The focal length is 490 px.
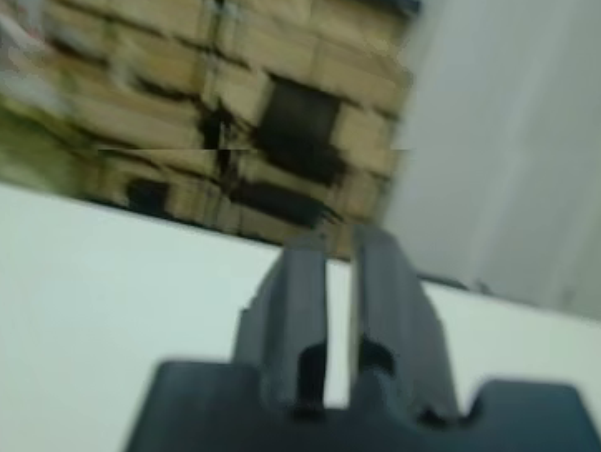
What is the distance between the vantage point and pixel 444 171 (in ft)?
9.069

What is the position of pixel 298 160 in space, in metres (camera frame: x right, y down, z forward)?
(-0.010, -0.347, 2.687)

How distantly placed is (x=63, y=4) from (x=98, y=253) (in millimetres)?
2730

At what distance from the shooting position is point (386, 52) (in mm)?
2868

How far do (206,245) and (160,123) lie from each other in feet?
7.220

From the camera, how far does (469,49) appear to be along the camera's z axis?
2.597 meters

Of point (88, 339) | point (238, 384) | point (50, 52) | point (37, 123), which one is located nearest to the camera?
point (238, 384)

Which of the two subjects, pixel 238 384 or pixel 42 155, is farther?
pixel 42 155

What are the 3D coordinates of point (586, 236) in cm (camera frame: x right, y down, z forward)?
(156.0, 5.4, 256.7)

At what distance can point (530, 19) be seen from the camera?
8.300ft

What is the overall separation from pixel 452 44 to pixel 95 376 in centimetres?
265.7

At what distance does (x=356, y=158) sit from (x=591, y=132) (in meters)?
1.295

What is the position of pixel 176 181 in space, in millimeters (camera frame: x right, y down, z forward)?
(-641, -223, 2654)

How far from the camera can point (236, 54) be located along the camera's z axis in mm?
2817

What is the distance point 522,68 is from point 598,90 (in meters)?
0.430

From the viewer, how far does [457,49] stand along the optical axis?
2.603 metres

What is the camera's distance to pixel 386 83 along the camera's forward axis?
2.828 meters

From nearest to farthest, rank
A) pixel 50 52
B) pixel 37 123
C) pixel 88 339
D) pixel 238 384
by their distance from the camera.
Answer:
pixel 238 384 < pixel 88 339 < pixel 37 123 < pixel 50 52

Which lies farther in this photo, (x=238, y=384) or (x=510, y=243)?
(x=510, y=243)

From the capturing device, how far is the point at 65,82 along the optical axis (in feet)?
8.593

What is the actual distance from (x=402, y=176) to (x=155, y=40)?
1.523 meters

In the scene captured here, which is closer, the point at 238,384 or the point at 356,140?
the point at 238,384

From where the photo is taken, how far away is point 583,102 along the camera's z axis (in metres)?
2.591
